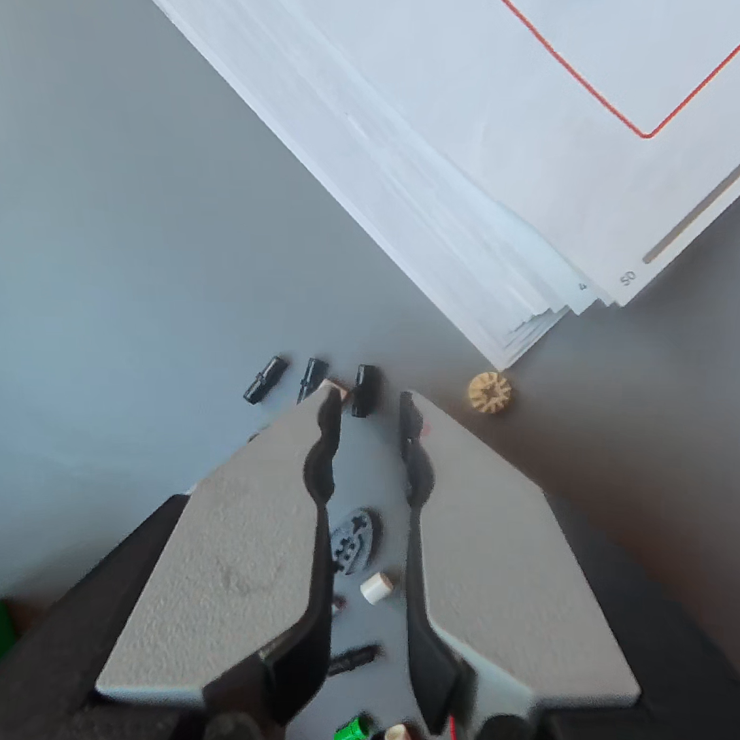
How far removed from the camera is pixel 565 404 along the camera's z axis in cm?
16.2

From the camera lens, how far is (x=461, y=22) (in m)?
0.155

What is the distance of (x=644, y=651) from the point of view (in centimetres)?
6.3

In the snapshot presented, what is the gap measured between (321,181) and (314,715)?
0.563 ft

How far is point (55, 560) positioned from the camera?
16.7 cm

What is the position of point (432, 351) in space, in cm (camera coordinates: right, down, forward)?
(1.9, -0.4, 16.3)

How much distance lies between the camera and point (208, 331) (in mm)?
165

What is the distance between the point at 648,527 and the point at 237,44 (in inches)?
7.37

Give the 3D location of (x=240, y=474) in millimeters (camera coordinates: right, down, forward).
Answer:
(-24, 21, 98)

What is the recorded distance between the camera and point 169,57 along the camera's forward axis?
164 mm

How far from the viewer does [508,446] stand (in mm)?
162

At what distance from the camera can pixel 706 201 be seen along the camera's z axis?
14.1 centimetres

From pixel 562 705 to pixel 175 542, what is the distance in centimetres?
6.1

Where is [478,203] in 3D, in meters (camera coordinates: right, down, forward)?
(0.031, -0.044, 0.155)

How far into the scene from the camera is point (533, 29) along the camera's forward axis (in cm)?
15.3
